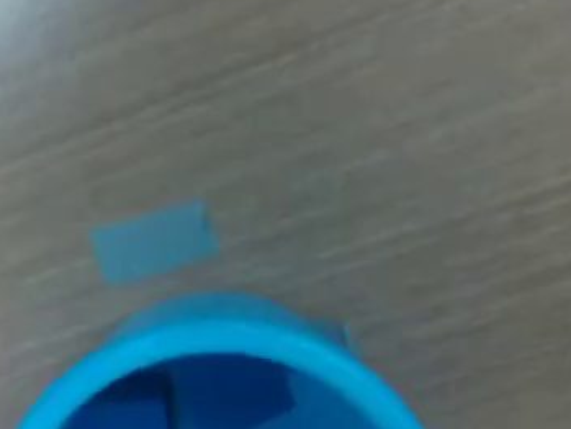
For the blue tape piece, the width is 0.7 in.
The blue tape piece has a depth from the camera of 11.0 in.
